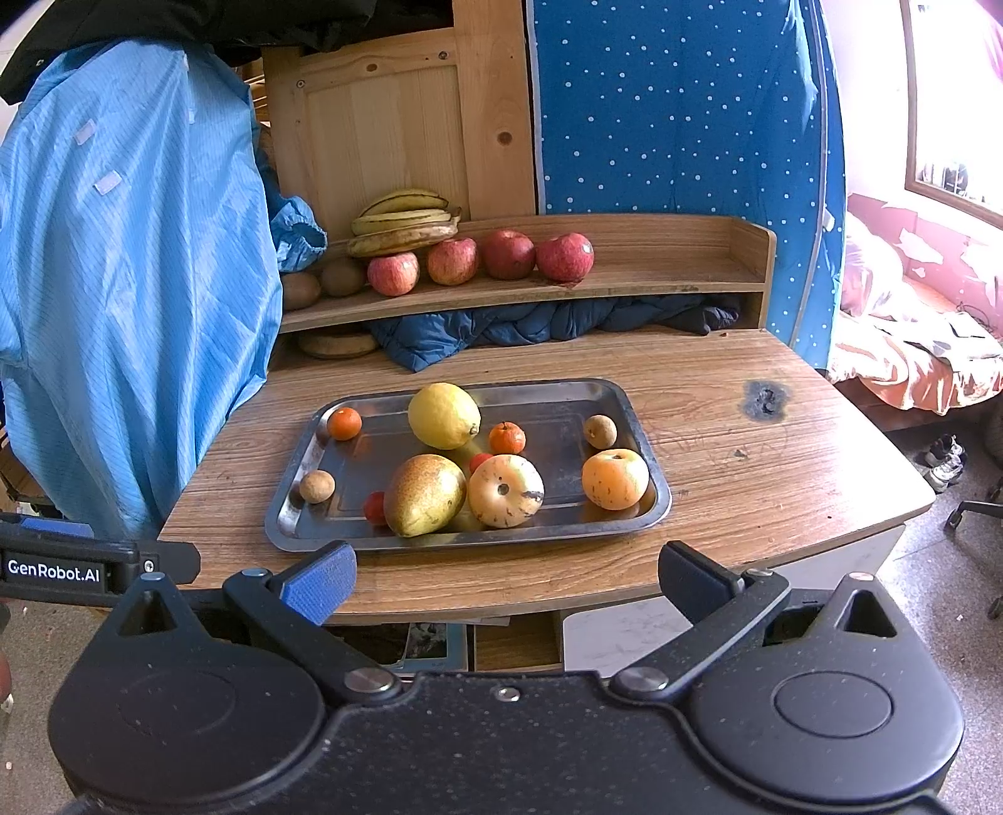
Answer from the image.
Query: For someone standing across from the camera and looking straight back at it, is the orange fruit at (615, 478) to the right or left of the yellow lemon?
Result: left
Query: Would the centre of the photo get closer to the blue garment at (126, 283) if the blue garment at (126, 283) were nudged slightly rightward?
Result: yes
